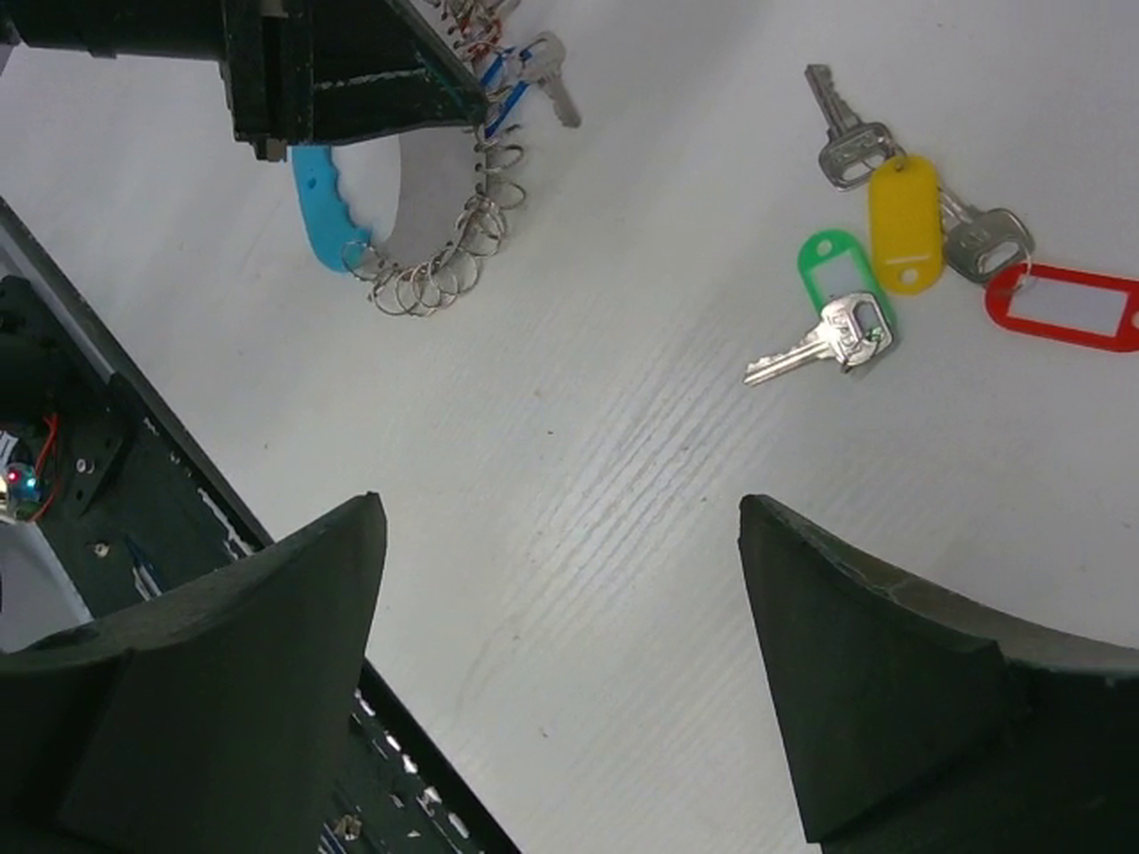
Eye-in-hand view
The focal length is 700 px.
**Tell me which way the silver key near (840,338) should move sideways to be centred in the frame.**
left

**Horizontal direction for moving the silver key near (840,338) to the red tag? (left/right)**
right

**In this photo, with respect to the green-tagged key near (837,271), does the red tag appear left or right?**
right

